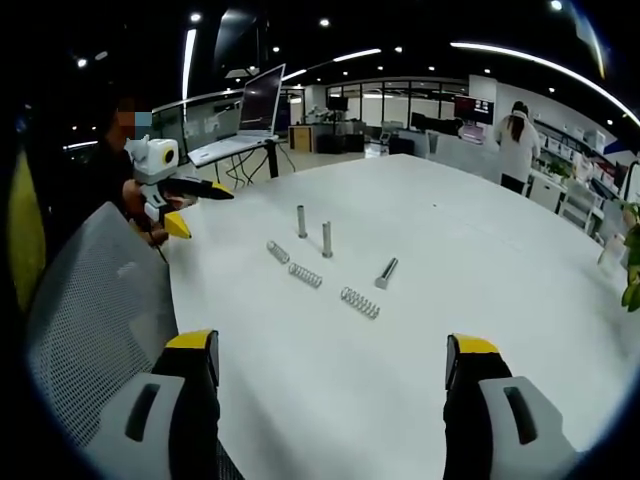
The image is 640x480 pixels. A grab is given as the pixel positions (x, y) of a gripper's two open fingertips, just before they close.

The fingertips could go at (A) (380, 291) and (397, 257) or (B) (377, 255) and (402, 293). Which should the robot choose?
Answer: A

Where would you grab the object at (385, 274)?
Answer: [[375, 290], [399, 258]]

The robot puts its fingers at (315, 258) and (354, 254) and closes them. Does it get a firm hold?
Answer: No

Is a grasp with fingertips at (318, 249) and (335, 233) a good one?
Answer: Yes

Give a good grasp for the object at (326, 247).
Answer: [[314, 247], [338, 234]]

